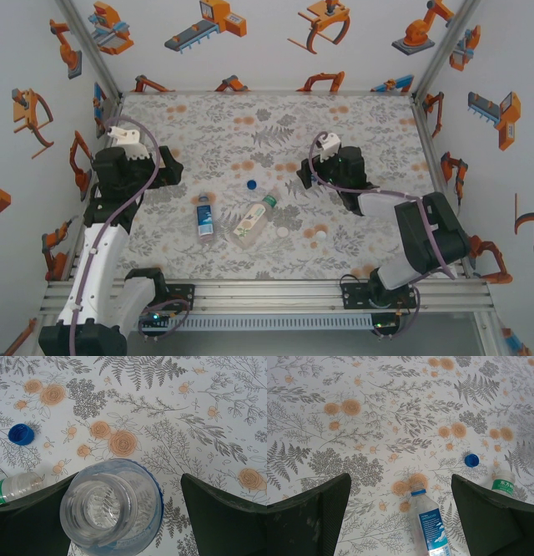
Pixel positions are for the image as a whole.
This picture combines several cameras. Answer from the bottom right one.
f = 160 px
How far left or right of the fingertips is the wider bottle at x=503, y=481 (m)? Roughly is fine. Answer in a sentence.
The left-right offset of the wider bottle at x=503, y=481 with respect to the end effector is 0.23 m to the right.
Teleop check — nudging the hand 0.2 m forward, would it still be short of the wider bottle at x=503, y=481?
no
